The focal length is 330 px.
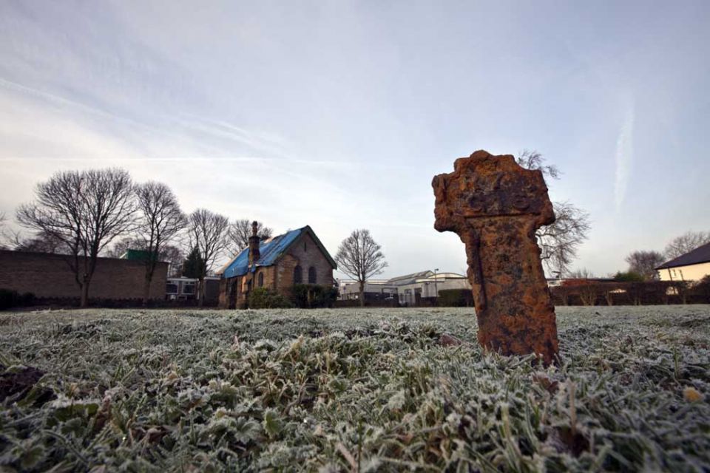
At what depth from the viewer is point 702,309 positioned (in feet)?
30.6

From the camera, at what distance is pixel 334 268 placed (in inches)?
1087

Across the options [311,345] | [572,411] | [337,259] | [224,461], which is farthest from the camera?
[337,259]

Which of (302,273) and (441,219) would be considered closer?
(441,219)

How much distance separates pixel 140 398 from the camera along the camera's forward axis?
2271 millimetres

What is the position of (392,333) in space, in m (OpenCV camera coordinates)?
(0.41, 1.06, 3.57)

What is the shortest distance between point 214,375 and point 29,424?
1090 mm

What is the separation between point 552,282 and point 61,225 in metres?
50.3

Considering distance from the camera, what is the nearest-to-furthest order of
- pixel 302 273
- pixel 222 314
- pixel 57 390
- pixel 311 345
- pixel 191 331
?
pixel 57 390, pixel 311 345, pixel 191 331, pixel 222 314, pixel 302 273

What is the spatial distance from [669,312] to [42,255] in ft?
121

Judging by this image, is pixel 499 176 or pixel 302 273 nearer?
pixel 499 176

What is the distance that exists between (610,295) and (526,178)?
17468 mm

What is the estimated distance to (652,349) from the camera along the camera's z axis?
269cm

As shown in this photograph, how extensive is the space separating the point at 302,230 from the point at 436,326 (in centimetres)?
2259

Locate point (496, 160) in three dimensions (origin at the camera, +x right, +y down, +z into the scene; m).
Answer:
(1.47, -0.79, 3.40)

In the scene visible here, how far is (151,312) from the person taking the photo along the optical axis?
24.6 ft

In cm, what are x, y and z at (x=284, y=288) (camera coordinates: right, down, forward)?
(-500, 369, 2314)

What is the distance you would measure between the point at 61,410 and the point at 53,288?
33.0 meters

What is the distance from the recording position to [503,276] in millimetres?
3078

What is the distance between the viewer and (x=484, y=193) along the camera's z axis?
10.8 ft

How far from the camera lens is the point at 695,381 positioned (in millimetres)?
1807

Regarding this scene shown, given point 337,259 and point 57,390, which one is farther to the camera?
point 337,259

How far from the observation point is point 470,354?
103 inches
